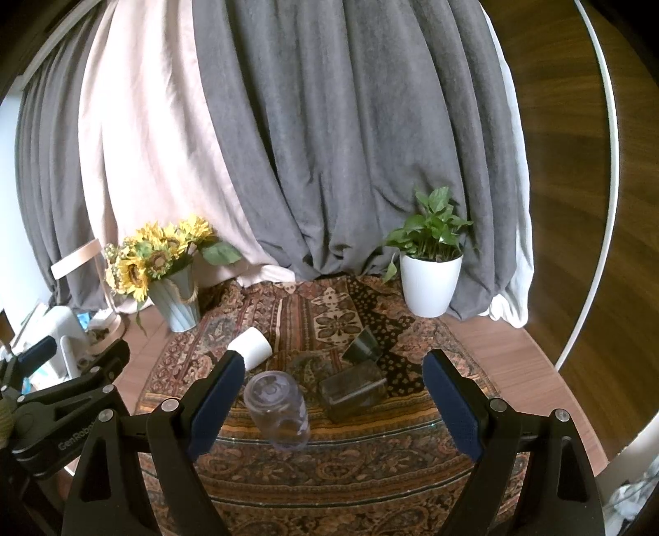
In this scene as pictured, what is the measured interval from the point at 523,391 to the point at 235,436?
0.490 m

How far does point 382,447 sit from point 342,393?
3.90 inches

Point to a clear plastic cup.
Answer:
(278, 408)

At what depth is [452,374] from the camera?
8.6 centimetres

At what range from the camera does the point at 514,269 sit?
1.473 ft

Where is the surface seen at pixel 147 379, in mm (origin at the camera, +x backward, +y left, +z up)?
(-410, 401, -207)

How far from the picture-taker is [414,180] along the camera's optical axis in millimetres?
508

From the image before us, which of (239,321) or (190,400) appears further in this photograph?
(239,321)

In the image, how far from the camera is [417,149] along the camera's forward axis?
1.466ft

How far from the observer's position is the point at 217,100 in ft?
1.428

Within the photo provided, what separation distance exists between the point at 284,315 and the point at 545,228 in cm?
62.2

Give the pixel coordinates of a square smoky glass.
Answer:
(354, 390)

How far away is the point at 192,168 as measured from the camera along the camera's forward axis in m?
0.487

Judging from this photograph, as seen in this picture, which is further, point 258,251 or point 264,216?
point 258,251

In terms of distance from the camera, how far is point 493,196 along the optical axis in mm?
402

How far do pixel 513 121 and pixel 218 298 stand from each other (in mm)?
861

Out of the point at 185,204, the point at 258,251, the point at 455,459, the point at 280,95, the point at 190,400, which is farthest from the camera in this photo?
the point at 258,251

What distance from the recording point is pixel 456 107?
35.6 centimetres

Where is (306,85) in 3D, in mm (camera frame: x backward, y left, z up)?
(-420, 57, 424)
